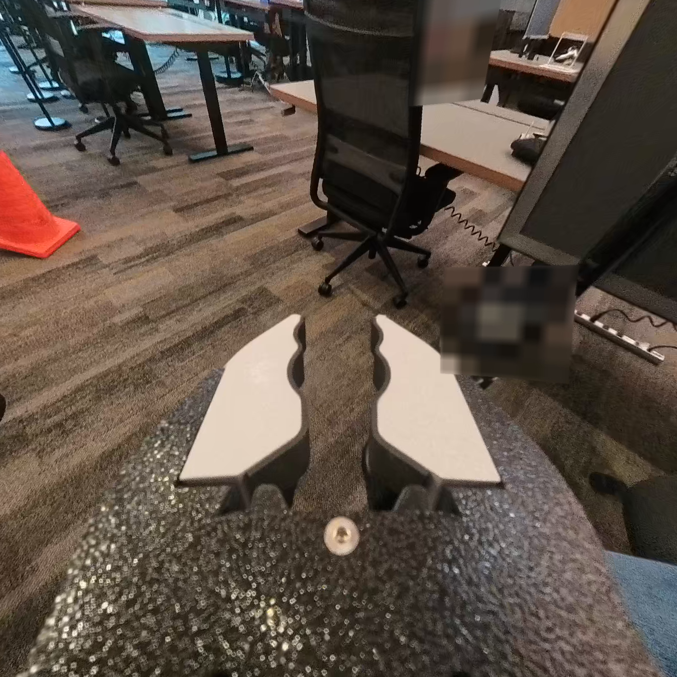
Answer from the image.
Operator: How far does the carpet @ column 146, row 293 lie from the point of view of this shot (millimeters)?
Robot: Around 1354 millimeters.
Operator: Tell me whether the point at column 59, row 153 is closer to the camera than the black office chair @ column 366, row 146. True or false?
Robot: False.
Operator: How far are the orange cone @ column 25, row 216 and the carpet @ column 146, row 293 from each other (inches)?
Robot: Around 26.9 inches.
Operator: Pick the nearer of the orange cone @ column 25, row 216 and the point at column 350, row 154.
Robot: The point at column 350, row 154.
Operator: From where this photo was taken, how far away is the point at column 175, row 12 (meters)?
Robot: Around 2.319 meters.
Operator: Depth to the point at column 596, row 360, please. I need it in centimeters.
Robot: Around 132.6 centimeters.
